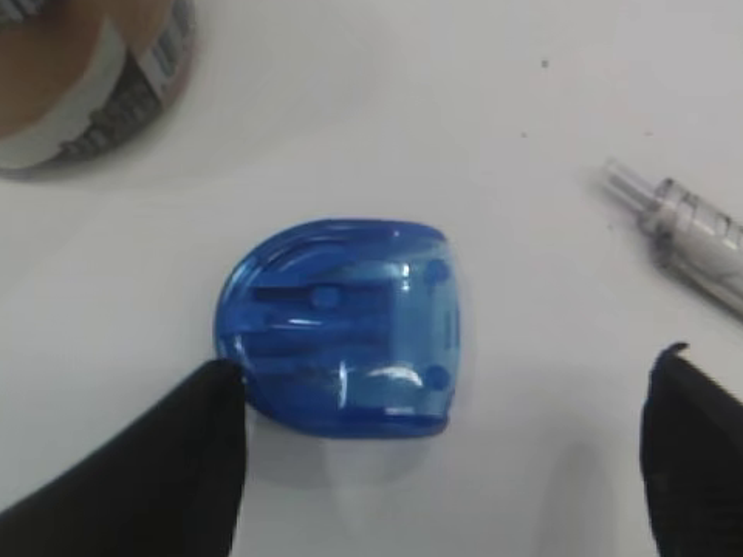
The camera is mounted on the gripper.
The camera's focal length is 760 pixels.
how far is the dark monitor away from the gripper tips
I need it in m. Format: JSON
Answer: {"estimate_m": null}
Point to the blue pencil sharpener. Format: JSON
Answer: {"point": [345, 331]}
